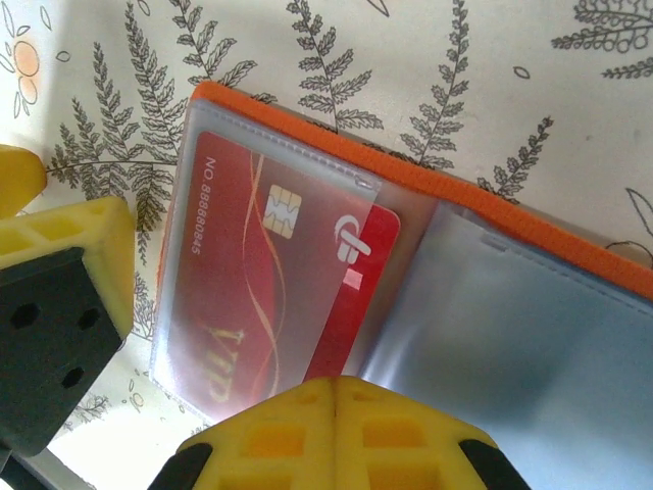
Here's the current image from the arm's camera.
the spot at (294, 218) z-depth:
9.2 cm
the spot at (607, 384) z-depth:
7.7 cm
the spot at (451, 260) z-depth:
8.2 cm
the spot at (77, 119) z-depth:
13.0 cm
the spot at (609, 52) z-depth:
6.8 cm
